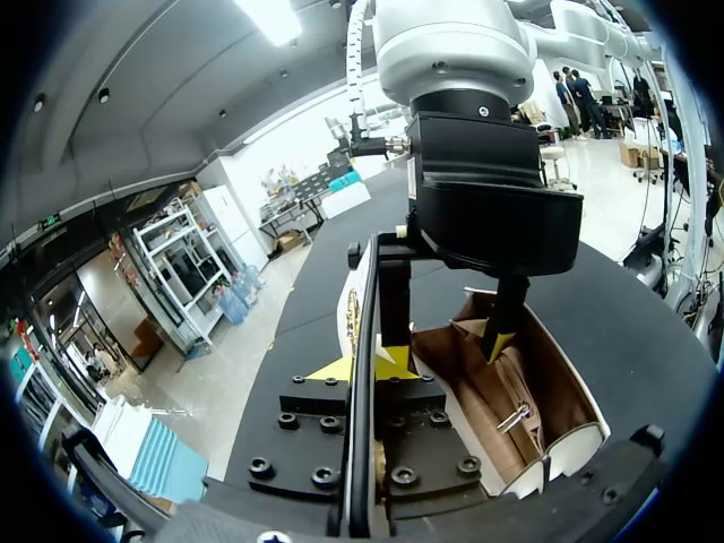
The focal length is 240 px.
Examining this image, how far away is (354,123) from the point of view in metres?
0.127

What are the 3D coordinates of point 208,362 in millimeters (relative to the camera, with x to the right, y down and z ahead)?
(-1905, 1163, 2373)

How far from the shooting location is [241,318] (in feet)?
9.904

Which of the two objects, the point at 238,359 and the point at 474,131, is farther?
the point at 238,359

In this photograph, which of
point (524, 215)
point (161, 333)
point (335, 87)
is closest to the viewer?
point (524, 215)

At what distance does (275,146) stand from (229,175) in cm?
137.1

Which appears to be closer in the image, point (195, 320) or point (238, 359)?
point (238, 359)

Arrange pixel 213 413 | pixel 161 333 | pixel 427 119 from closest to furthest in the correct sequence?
1. pixel 427 119
2. pixel 213 413
3. pixel 161 333

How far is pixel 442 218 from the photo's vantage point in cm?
9.6

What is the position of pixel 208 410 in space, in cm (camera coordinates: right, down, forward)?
(-141.4, 130.2, 159.0)

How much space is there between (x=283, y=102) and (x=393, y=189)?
15.719 ft

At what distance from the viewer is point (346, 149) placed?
5.294 feet

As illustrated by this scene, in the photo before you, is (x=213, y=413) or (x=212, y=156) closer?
(x=213, y=413)

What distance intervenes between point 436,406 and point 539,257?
2.92 inches

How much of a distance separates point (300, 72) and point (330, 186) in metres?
4.210

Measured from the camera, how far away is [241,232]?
4.701 m

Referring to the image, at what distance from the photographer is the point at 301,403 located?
0.074 m

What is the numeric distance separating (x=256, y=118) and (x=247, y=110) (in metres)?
0.349

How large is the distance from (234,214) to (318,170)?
2.233 m

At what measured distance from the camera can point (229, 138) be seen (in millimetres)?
4475

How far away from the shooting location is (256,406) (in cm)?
36.0

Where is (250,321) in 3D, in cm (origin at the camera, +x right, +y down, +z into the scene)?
(-148.5, 70.4, 290.5)

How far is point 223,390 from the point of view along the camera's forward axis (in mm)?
1782
